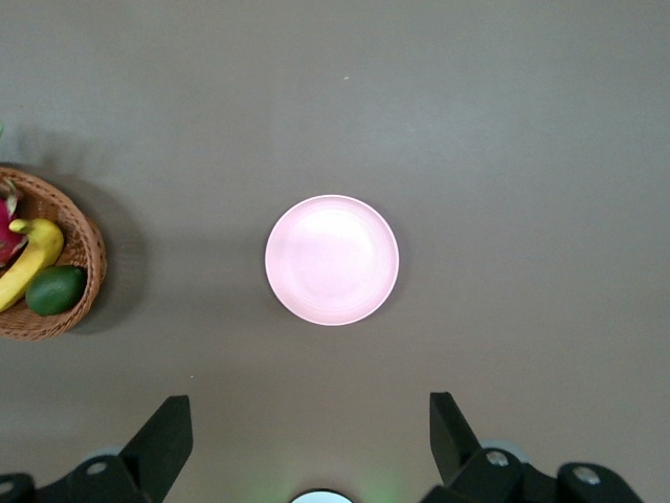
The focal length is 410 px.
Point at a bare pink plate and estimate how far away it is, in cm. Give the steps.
Position in the image: (332, 259)
Edges: (264, 260), (399, 260)
Size in the image = 399 - 264 = 135 px
Physical size ≈ 20.1 cm
Distance = focal length * physical size / size in the image = 410 * 20.1 / 135 = 61.0 cm
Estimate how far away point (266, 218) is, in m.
0.616
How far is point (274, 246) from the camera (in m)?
0.606
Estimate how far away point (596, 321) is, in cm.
62.7
